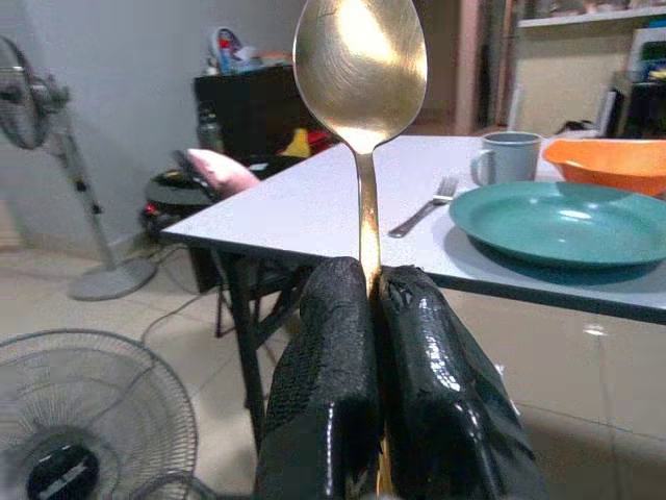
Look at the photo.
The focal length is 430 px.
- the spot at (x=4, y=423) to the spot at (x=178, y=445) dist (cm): 27.3
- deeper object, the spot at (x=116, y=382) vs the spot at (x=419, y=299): spot at (x=116, y=382)
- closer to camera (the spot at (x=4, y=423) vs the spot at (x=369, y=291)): spot at (x=369, y=291)
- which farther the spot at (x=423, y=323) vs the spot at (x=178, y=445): spot at (x=178, y=445)
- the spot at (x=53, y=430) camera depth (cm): 67.3
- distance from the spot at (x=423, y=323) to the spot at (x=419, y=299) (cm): 0.6
